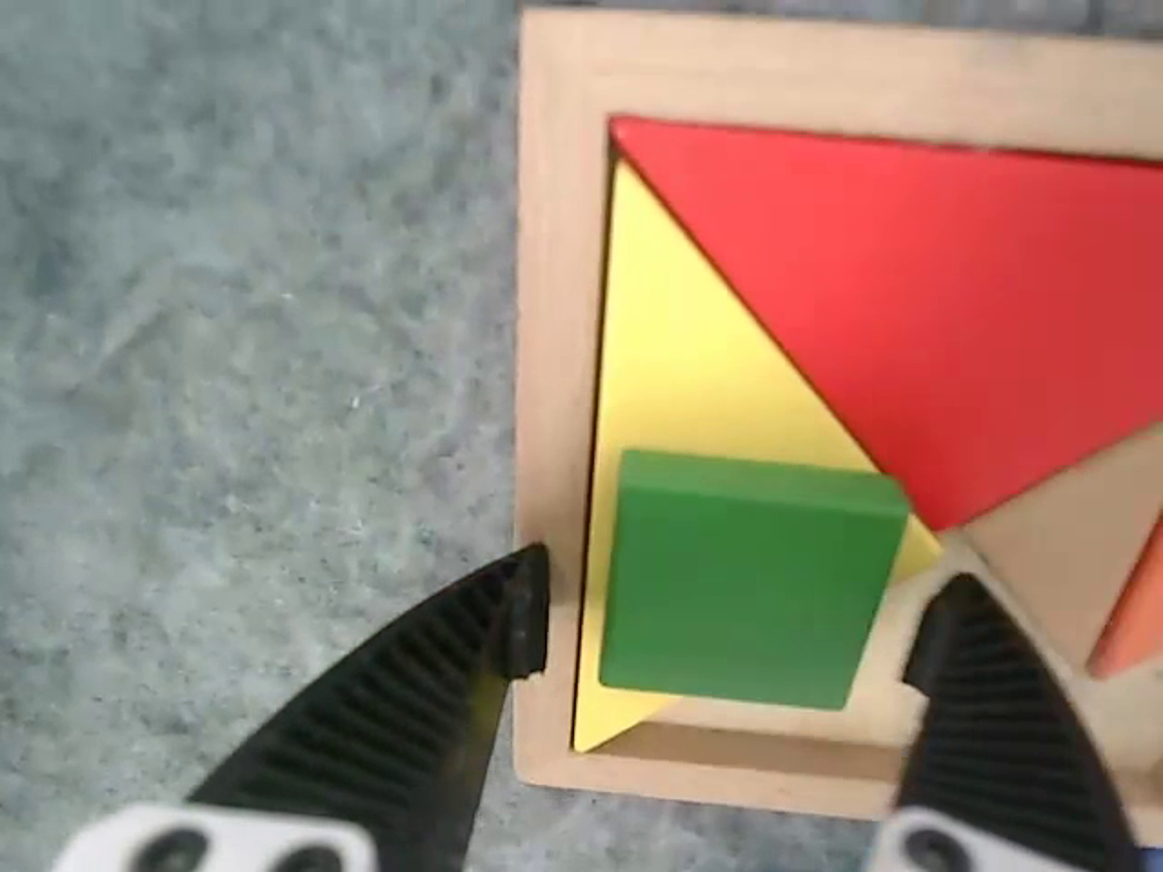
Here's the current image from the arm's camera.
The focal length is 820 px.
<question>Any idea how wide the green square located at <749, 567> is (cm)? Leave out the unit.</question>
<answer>3.6</answer>
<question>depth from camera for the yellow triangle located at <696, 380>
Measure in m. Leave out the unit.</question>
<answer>0.108</answer>
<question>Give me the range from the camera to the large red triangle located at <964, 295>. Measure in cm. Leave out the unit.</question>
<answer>9.9</answer>
